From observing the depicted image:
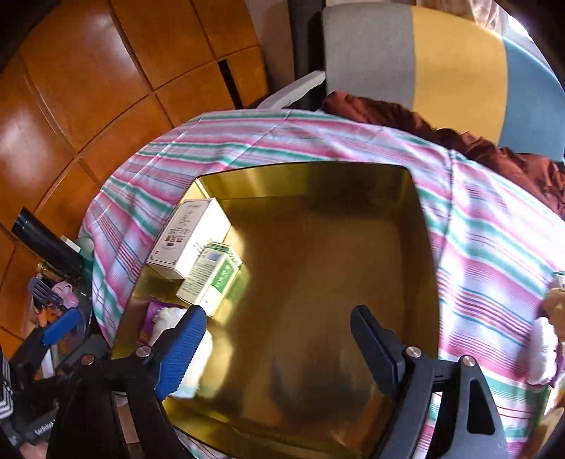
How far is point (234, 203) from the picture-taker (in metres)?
0.298

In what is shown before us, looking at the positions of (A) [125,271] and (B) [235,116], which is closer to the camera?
(A) [125,271]

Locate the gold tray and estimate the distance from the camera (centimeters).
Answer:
[424, 247], 15.3 centimeters

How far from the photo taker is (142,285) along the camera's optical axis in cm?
20.5

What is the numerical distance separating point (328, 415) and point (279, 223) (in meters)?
0.211

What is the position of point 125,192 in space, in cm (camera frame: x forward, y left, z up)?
(45.0, 39.6, 13.9)

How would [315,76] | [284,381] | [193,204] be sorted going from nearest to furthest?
[284,381] → [193,204] → [315,76]

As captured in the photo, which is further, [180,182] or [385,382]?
[180,182]

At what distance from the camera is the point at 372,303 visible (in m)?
0.180

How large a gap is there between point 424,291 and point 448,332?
56 mm

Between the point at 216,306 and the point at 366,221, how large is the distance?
18.6 cm

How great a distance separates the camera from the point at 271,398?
0.509 ft

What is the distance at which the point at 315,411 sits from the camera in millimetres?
140

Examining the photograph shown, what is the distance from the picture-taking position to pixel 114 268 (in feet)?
0.943

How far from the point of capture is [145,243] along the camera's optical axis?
310 mm

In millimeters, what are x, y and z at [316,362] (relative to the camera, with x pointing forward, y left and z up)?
(165, -33, -100)

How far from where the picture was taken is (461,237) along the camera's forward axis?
0.187 metres

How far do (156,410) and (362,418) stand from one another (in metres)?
0.164
